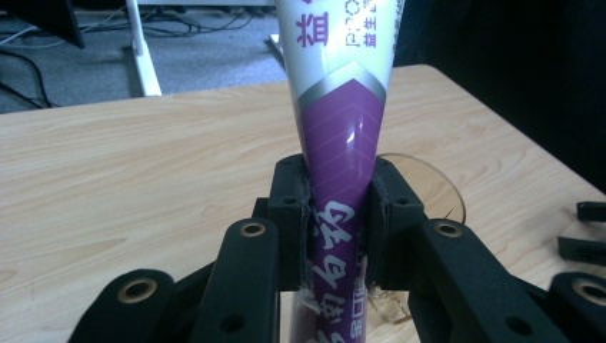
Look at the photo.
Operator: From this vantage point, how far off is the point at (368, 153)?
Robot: 8.6 cm.
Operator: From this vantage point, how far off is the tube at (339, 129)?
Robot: 8.3 cm.
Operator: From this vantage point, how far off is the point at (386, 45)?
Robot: 8.0 cm.
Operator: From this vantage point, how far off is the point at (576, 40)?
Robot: 98.5 cm.
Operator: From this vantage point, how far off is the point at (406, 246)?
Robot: 7.9 cm.
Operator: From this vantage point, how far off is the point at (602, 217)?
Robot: 36.5 cm.
